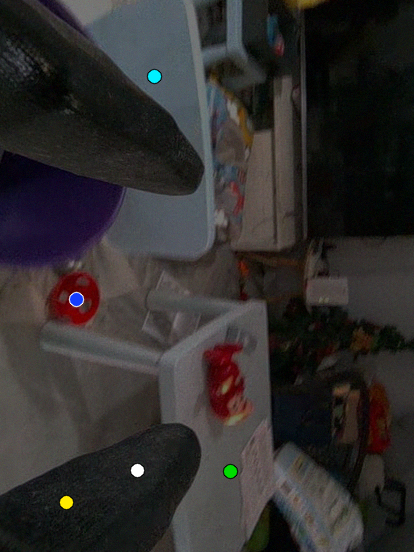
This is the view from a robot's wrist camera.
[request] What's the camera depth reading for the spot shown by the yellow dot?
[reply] roughly 0.069 metres
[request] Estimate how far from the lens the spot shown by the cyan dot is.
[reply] roughly 0.535 metres
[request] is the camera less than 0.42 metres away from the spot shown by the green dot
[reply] no
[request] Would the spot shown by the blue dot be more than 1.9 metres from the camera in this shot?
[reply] no
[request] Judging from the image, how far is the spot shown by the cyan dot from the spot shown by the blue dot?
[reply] roughly 0.711 metres
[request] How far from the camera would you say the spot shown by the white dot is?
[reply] roughly 0.080 metres
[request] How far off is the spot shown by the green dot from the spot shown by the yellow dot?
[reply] roughly 1.065 metres
